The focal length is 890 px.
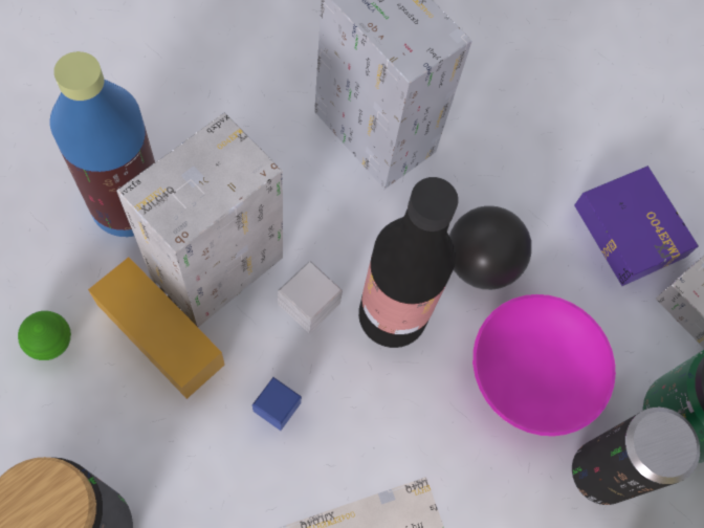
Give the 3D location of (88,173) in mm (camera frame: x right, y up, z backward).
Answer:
(-195, 67, -666)

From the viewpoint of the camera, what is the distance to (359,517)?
70.3 cm

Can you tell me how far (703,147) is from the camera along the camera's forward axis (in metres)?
0.851

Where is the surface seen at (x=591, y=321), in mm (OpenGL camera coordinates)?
(203, -48, -746)

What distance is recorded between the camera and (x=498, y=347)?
0.756m

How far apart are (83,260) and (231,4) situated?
293 mm

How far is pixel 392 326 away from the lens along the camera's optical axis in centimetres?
70.2

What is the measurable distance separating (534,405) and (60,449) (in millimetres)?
385

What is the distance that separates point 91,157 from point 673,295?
1.612 feet

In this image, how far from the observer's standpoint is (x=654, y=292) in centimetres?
79.1

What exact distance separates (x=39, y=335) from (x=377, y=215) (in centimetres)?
30.1

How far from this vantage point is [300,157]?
0.816 metres

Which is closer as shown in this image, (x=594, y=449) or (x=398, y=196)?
(x=594, y=449)

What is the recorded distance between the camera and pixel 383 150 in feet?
2.485

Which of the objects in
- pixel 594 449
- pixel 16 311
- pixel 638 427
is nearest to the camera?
pixel 638 427

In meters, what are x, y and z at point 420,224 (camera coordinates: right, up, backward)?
(0.043, 0.025, -0.558)

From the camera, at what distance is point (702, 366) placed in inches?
25.61

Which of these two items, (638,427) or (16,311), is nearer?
(638,427)

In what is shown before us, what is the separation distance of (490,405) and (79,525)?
0.326 m

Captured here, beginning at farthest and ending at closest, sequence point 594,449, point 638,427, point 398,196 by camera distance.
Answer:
1. point 398,196
2. point 594,449
3. point 638,427

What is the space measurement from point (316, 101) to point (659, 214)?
1.070 ft

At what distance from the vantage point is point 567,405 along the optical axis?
741mm

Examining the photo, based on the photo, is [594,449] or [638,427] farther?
[594,449]
